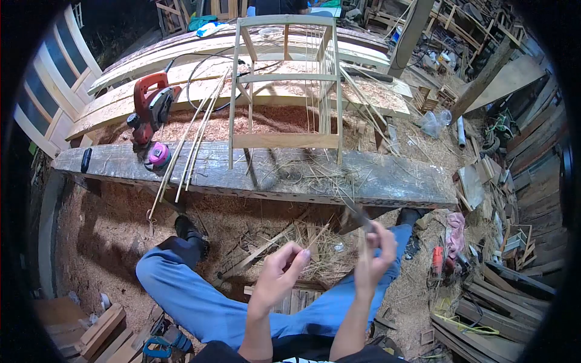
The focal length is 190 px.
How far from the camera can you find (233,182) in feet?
1.302

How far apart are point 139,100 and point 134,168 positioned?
20.2cm

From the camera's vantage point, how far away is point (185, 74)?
55.1 cm

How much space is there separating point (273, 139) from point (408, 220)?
892mm

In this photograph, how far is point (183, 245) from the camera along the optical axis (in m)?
0.621

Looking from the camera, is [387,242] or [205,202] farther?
[205,202]

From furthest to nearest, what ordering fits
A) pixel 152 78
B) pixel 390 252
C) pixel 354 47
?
pixel 354 47 → pixel 152 78 → pixel 390 252

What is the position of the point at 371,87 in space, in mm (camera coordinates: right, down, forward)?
(290, -354, 567)

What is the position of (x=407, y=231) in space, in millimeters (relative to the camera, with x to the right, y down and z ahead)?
(570, 233, 769)

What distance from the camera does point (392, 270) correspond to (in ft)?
1.876

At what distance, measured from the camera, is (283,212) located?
87.0 cm

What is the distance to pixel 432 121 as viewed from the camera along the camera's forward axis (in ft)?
3.532

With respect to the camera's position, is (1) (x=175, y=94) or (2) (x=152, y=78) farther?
(1) (x=175, y=94)

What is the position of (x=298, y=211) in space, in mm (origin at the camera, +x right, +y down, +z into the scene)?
(31, 126, 863)

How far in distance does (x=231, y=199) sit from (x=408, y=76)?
222.5 centimetres

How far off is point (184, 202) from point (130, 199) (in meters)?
0.470

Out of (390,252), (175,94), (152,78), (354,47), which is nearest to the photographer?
(390,252)

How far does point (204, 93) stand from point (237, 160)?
1.035 ft

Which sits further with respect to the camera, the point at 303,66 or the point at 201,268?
the point at 201,268

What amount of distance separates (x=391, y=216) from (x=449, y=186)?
0.556 m

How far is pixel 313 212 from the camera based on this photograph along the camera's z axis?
0.859 metres

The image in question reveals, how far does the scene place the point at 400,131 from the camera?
1.174 m

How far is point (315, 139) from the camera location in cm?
33.9
